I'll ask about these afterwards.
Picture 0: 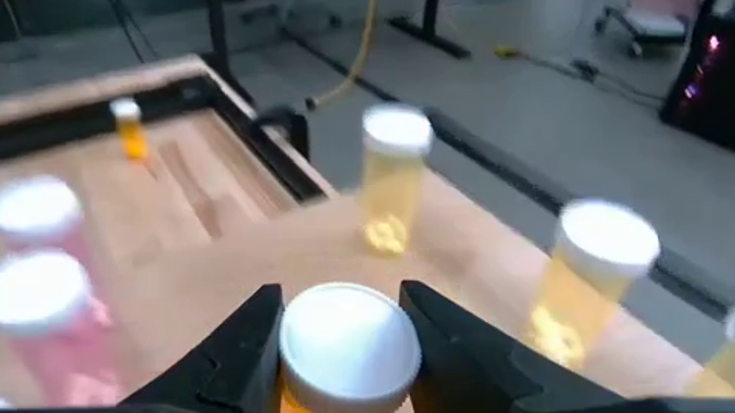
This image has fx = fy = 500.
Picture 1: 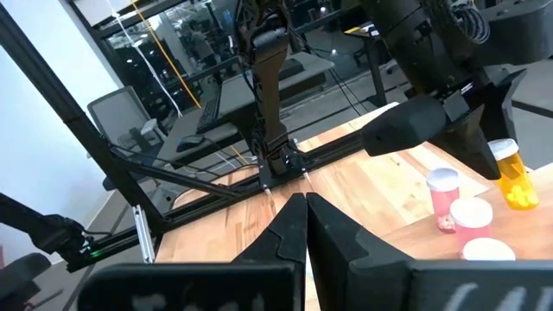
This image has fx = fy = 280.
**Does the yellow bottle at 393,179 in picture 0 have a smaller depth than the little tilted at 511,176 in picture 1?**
Yep

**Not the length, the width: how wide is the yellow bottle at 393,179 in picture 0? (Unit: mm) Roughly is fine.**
26

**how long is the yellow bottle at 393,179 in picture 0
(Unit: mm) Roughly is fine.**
69

